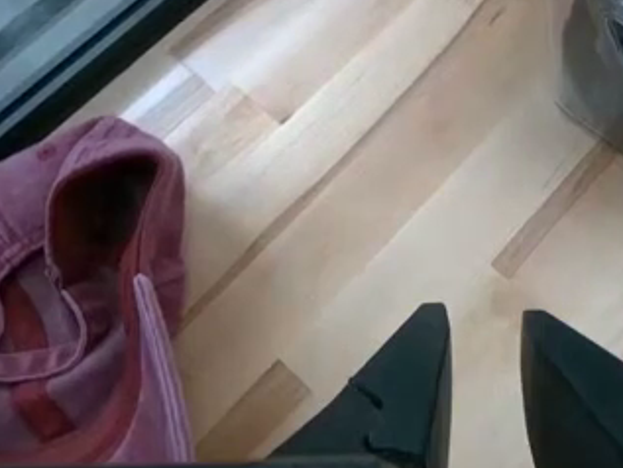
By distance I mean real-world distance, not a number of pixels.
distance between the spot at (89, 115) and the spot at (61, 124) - 0.6 inches
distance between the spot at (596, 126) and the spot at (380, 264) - 4.9 inches
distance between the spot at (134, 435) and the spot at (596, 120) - 9.7 inches
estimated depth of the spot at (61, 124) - 14.9 inches
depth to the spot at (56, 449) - 11.8 inches
